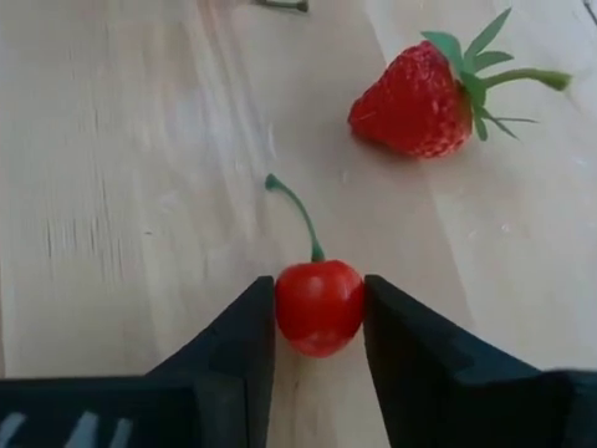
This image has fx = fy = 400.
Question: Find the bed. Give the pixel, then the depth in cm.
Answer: I'd need a view that shows the bed, and this one doesn't.

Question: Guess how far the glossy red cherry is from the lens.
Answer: around 9.6 centimeters

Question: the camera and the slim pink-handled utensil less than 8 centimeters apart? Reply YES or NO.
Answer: No slim pink-handled utensil in view, so I can't say.

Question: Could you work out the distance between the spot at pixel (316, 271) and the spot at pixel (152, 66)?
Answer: around 9.5 centimeters

